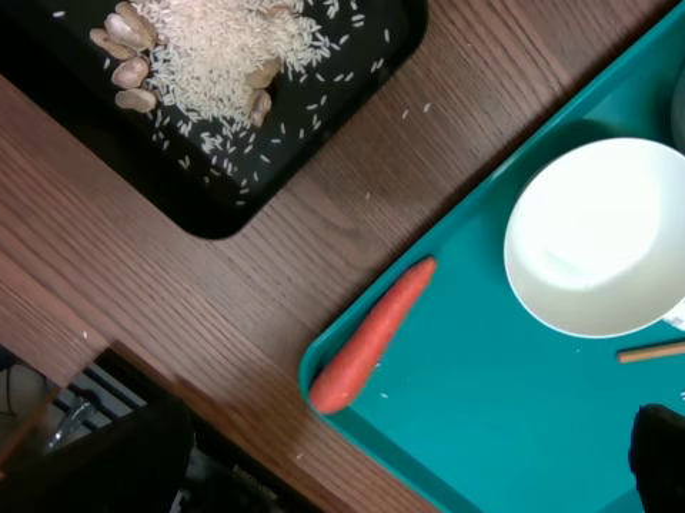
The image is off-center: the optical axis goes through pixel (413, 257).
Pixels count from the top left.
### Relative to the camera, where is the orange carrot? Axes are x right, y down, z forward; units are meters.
(-0.050, 0.086, 0.316)

